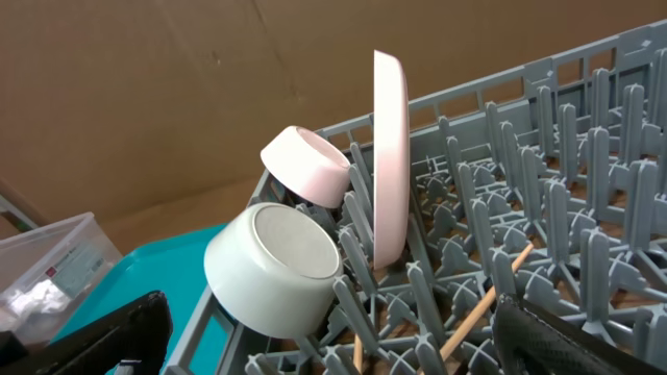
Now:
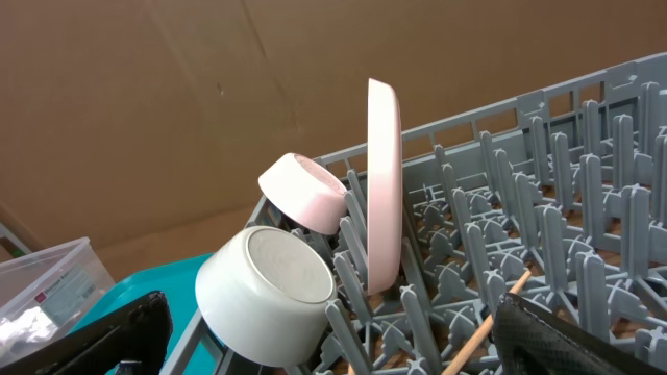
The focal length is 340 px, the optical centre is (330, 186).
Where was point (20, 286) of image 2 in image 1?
[29, 260]
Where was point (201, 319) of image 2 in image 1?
[212, 295]
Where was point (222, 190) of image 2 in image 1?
[223, 162]
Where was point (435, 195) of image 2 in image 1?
[438, 166]
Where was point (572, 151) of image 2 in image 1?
[579, 121]
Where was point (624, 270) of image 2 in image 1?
[626, 242]
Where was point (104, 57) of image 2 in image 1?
[94, 26]
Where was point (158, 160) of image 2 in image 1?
[157, 133]
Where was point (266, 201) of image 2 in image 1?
[269, 176]
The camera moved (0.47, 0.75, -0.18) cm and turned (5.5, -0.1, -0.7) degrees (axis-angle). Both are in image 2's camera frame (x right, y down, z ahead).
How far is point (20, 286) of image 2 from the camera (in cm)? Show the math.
Same point in image 1: (29, 260)
Lens distortion: small
Without the rotation = (29, 260) rotated by (-5.5, 0.1, 0.7) degrees = (21, 291)
Parallax in y = 291 - 286 = 5 px, too small to triangulate
Depth: about 62.2 cm
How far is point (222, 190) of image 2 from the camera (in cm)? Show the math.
Same point in image 1: (223, 162)
Lens distortion: small
Without the rotation = (223, 162) rotated by (-5.5, 0.1, 0.7) degrees = (224, 193)
Parallax in y = 193 - 190 = 3 px, too small to triangulate
Depth: about 69.1 cm
